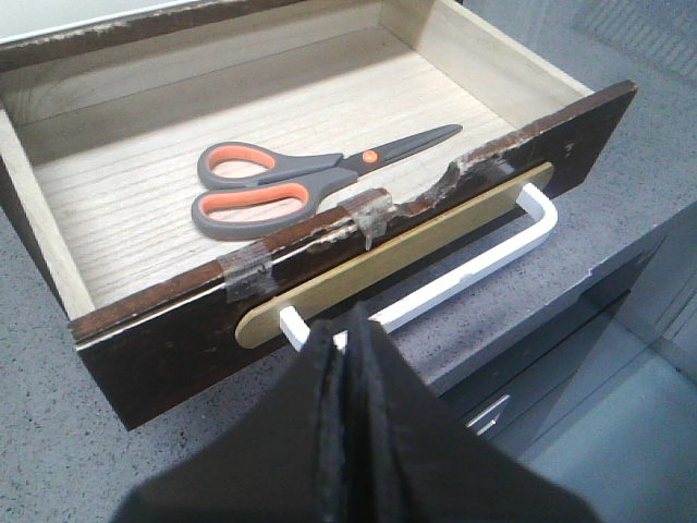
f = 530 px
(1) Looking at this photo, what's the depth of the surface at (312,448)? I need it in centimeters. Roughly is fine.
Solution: 6 cm
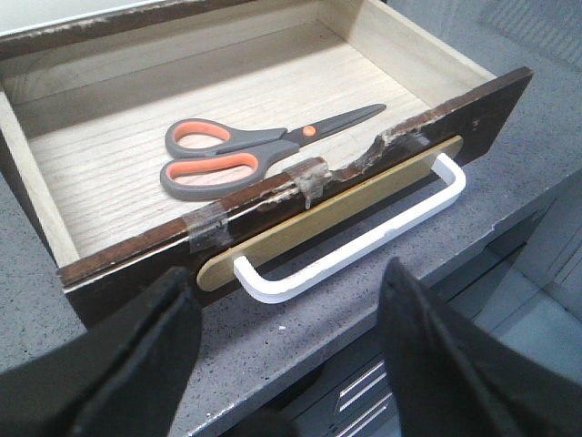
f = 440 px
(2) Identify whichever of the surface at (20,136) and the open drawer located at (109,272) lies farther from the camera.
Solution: The surface at (20,136)
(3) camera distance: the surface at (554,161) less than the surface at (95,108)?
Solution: No
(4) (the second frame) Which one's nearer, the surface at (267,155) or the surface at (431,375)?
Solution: The surface at (431,375)
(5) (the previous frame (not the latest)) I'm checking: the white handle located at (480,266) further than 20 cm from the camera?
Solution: Yes
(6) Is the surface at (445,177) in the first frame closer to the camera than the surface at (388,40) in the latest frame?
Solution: Yes
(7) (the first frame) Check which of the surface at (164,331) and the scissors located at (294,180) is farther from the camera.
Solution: The scissors located at (294,180)
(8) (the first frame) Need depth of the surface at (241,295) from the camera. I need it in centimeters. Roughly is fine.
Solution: 21 cm
